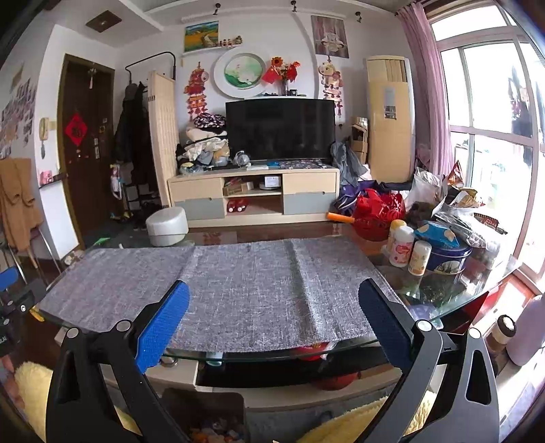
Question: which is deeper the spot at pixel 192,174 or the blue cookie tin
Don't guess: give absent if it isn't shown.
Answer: The spot at pixel 192,174.

